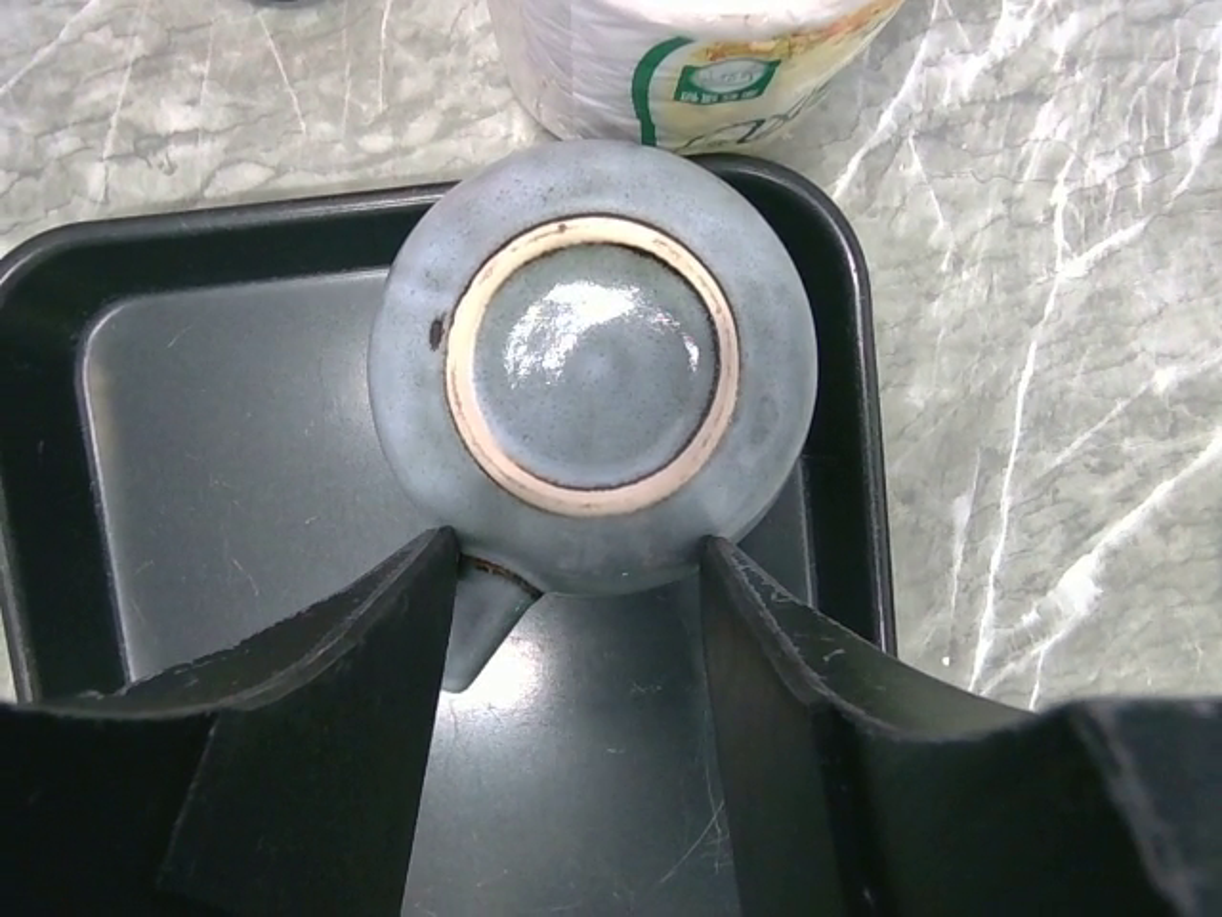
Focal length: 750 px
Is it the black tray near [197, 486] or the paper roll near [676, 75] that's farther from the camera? The black tray.
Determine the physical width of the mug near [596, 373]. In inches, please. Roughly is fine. 3 in.
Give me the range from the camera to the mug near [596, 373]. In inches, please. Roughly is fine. 5 in.
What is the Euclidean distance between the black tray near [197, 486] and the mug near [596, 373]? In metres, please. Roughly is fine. 0.15 m.
